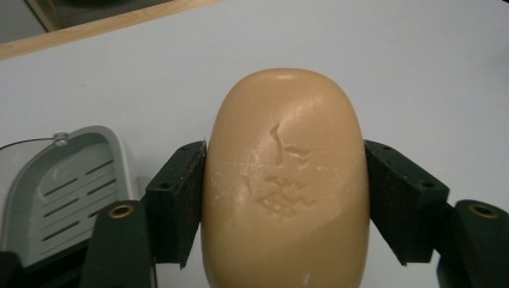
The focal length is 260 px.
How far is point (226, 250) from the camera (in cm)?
7.5
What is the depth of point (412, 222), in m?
0.069
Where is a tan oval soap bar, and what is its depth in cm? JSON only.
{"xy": [285, 211], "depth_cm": 7.5}
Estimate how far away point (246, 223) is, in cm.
7.6
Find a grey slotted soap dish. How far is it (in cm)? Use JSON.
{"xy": [73, 179], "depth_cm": 18.2}
